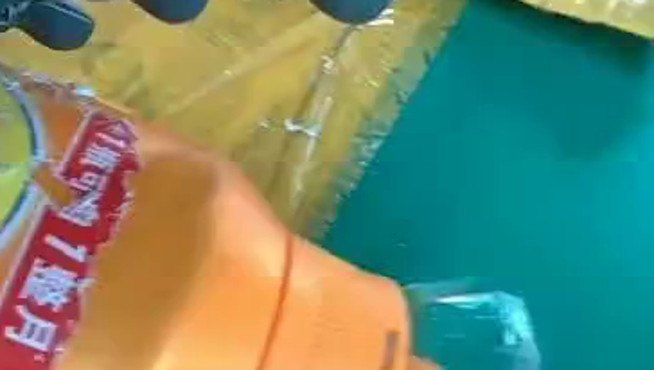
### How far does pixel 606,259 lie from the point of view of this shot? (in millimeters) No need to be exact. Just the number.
257

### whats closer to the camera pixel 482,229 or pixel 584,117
pixel 482,229

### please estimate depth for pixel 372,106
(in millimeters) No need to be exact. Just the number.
265

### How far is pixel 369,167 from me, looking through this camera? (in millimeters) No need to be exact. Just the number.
251

